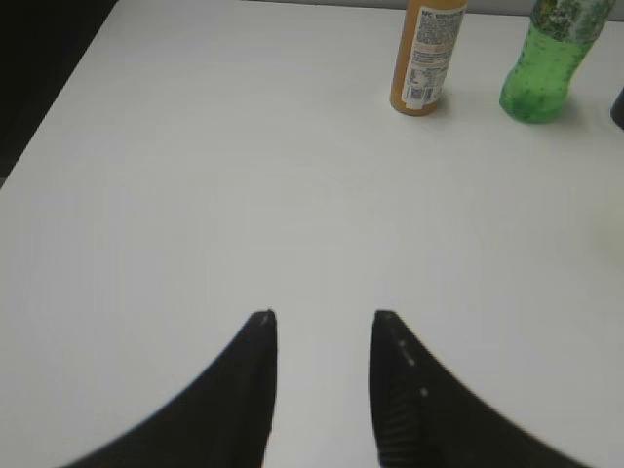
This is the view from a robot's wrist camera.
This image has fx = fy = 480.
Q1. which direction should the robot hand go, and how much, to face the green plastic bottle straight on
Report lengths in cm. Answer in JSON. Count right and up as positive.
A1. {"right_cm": 21.0, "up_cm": 8.3}

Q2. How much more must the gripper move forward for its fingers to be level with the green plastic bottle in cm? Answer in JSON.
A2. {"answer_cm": 34.1}

